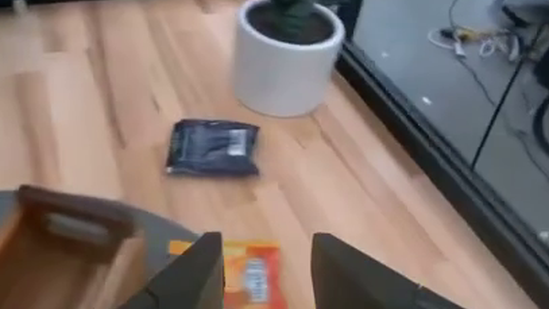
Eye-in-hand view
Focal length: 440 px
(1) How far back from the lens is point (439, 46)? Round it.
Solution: Around 2.34 metres
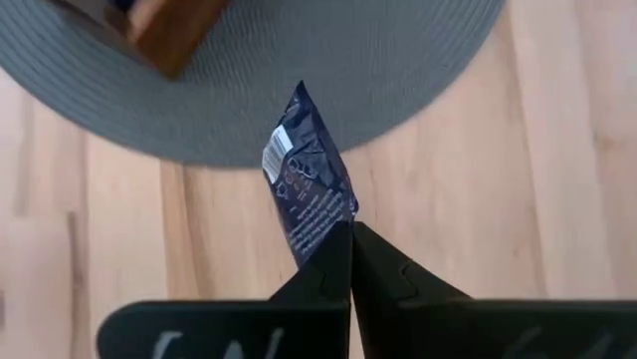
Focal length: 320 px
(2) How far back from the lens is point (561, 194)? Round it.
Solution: Around 0.21 metres
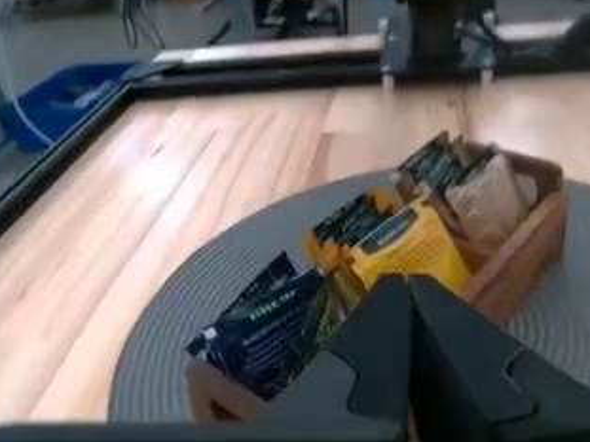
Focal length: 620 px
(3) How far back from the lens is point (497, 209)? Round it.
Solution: Around 0.36 metres
